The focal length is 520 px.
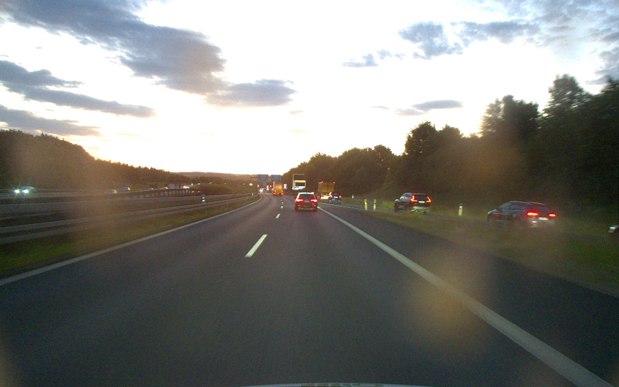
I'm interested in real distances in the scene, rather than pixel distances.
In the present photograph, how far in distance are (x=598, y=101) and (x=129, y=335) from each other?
120 feet

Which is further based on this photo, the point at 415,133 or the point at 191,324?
the point at 415,133

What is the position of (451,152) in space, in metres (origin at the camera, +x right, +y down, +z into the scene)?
(15.09, -4.01, 57.29)

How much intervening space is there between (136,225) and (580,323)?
16.3 metres

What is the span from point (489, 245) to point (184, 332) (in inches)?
477

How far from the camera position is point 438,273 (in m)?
9.84

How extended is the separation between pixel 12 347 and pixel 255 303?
299cm

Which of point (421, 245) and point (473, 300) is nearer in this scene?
point (473, 300)

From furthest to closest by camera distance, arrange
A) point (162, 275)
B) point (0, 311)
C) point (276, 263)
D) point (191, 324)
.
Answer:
point (276, 263)
point (162, 275)
point (0, 311)
point (191, 324)

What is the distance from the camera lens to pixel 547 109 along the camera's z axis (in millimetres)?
44436

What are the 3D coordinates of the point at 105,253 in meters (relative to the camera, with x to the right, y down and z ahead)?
(-5.13, 1.46, 12.76)

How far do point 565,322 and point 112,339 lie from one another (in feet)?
16.9

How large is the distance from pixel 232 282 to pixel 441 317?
147 inches

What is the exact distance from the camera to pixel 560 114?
141 feet

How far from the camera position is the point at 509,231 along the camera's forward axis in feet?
55.0

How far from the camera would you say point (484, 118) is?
52.4 m

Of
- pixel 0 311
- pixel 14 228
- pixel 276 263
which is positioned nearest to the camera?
pixel 0 311

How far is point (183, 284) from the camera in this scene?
854cm

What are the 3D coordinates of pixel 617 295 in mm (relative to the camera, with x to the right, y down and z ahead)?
(4683, 1548, 8052)

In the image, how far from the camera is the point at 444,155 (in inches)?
2353

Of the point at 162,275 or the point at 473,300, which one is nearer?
the point at 473,300

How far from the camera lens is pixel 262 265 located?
1075cm

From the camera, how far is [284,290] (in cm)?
807
